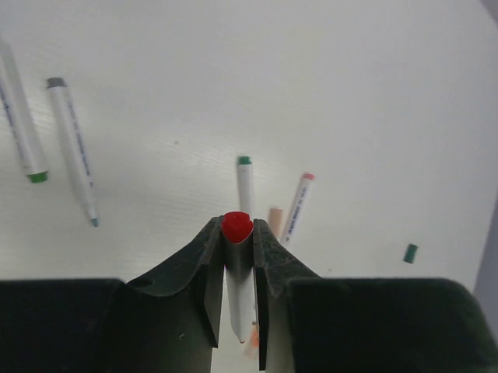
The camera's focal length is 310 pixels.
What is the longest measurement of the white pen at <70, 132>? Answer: 11.0cm
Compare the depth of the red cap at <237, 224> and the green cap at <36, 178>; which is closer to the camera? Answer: the red cap
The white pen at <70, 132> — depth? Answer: 22.5cm
